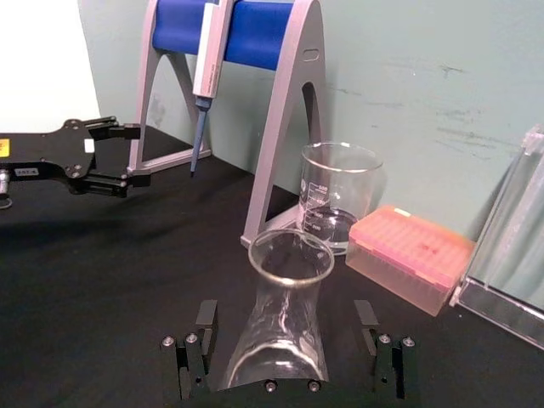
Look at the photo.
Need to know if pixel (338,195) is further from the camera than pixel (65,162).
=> Yep
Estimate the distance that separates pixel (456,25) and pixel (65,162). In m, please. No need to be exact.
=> 0.40 m
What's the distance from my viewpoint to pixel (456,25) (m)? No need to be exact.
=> 0.32 m
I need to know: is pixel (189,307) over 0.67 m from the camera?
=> Nope
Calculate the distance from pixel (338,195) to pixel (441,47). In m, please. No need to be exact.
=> 0.18 m
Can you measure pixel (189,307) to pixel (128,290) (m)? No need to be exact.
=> 0.07 m
